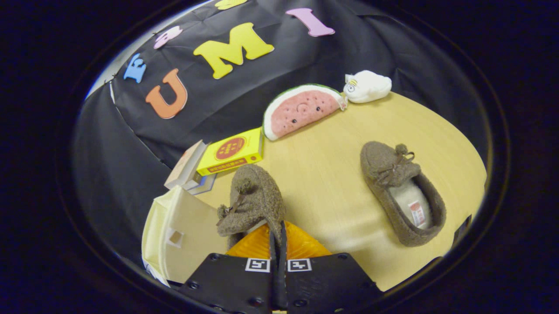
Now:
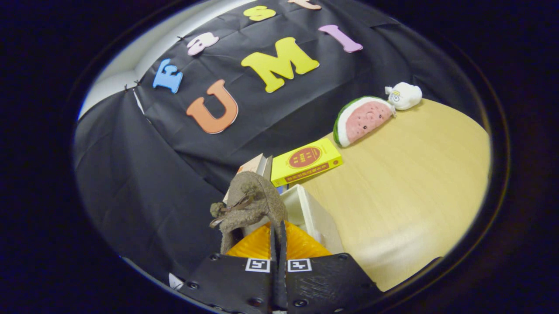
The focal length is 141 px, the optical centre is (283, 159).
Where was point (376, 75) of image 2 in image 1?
[344, 63]
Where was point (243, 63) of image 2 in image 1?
[195, 51]
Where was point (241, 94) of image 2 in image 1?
[191, 81]
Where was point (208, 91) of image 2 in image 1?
[163, 80]
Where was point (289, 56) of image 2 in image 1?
[241, 41]
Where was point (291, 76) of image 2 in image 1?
[240, 62]
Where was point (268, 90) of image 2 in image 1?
[215, 76]
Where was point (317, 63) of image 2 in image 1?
[271, 48]
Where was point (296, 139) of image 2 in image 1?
[239, 125]
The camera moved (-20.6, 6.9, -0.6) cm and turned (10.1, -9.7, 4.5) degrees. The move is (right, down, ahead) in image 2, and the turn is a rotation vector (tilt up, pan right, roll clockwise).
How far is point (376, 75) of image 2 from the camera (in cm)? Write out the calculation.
Match in image 1: (344, 63)
Lens distortion: too large to triangulate
Depth ~ 57.8 cm
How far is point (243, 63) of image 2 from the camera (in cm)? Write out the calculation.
Match in image 1: (195, 51)
Lens distortion: too large to triangulate
Depth ~ 58.3 cm
